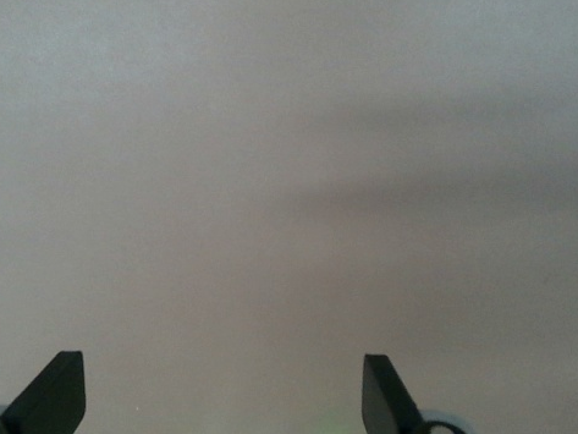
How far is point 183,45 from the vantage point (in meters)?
0.55

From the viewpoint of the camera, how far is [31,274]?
61.2 cm

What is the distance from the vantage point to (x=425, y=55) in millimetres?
565

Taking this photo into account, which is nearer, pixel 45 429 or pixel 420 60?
pixel 45 429

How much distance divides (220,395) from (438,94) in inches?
19.47

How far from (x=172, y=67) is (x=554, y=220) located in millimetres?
516

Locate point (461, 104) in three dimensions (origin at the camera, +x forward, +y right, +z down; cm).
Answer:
(58.2, 20.7, -13.6)

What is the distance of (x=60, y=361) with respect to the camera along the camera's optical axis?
13.7 centimetres

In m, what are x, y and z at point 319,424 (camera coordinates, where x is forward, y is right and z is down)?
(0.687, 0.042, 0.297)

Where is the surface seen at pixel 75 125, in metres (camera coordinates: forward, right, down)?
(0.563, -0.264, -0.113)

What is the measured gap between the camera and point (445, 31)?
558mm

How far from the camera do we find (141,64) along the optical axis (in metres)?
0.55

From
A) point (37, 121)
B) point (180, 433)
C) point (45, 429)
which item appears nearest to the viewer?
point (45, 429)

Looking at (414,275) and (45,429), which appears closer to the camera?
(45,429)

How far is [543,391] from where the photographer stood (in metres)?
0.69

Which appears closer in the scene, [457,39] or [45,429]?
[45,429]

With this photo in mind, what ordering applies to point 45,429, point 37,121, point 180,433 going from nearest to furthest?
1. point 45,429
2. point 37,121
3. point 180,433

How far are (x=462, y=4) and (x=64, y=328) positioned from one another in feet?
2.14

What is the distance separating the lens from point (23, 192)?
582mm

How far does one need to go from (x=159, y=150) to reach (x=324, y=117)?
8.18 inches

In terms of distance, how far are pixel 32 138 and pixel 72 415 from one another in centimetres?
51.7

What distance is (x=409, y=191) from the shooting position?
1.998 ft

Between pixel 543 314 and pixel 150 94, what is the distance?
58.7 cm
